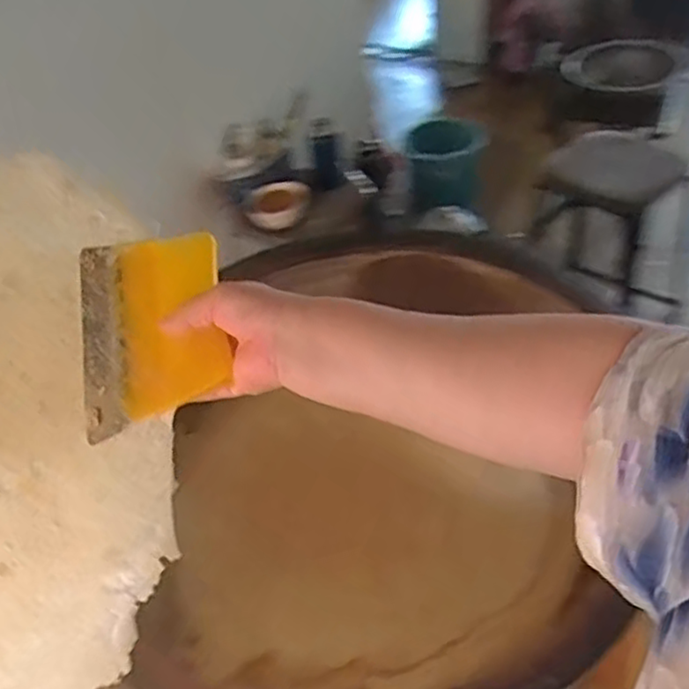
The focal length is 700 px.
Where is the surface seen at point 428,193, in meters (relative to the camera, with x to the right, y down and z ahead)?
(0.271, -0.486, 2.246)

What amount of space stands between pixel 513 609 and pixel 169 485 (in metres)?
0.462

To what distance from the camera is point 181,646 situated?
782 millimetres

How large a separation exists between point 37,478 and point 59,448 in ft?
0.081

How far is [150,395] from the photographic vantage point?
49.7 centimetres

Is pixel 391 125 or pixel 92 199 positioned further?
pixel 391 125

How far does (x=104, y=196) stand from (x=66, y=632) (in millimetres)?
334

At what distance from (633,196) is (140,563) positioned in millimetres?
1500

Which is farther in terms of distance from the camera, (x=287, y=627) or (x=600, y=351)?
(x=287, y=627)

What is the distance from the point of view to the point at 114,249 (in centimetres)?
55.5

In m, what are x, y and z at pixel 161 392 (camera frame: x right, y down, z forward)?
(-0.131, 0.034, 0.498)

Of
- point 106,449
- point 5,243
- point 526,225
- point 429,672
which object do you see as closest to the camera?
point 106,449

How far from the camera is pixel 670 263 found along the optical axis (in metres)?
1.837

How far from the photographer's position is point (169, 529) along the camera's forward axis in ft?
1.574

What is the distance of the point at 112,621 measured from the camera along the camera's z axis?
1.560ft

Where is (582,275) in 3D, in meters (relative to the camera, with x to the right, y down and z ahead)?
(0.660, -0.192, 1.933)

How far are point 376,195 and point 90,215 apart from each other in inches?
62.65

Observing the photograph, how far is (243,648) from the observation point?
2.601 ft

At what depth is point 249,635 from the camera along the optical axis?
2.620ft

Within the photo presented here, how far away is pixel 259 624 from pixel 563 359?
1.866ft

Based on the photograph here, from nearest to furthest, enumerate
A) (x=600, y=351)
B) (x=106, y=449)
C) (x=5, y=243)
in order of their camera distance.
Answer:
1. (x=600, y=351)
2. (x=106, y=449)
3. (x=5, y=243)

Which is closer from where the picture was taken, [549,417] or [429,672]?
[549,417]

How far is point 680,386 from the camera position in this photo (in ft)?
1.017
